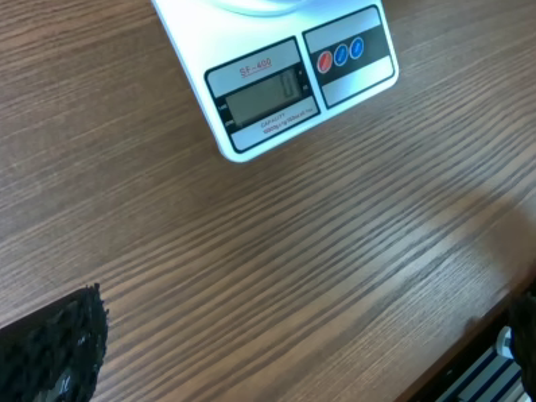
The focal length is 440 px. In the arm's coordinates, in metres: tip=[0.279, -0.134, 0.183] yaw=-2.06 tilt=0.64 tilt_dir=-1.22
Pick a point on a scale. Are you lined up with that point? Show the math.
Scale: pixel (286, 53)
Where the gripper would land, going straight down: (175, 214)
Error right in the image ≈ 0.065 m
Error up in the image ≈ 0.104 m
Image right, in the arm's axes = (cos(yaw), sin(yaw)) = (cos(-2.06), sin(-2.06)) = (-0.470, -0.883)
Image up, in the arm's axes = (-sin(yaw), cos(yaw)) = (0.883, -0.470)
Move = error right · image right + error up · image up = 0.065 · (-0.470, -0.883) + 0.104 · (0.883, -0.470) = (0.061, -0.106) m
Target = tip + move = (0.279, -0.134) + (0.061, -0.106) = (0.340, -0.240) m
Distance to move = √(0.061² + (-0.106)²) = 0.122 m
Lined up (within 0.02 m)? 0.122 ≥ 0.02, so no
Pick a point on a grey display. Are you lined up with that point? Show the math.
Grey display: pixel (274, 92)
Where the gripper would land, going straight down: (175, 214)
Error right in the image ≈ 0.058 m
Error up in the image ≈ 0.078 m
Image right, in the arm's axes = (cos(yaw), sin(yaw)) = (cos(-2.06), sin(-2.06)) = (-0.470, -0.883)
Image up, in the arm's axes = (-sin(yaw), cos(yaw)) = (0.883, -0.470)
Move = error right · image right + error up · image up = 0.058 · (-0.470, -0.883) + 0.078 · (0.883, -0.470) = (0.042, -0.088) m
Target = tip + move = (0.279, -0.134) + (0.042, -0.088) = (0.321, -0.222) m
Distance to move = √(0.042² + (-0.088)²) = 0.098 m
Lined up (within 0.02 m)? 0.098 ≥ 0.02, so no
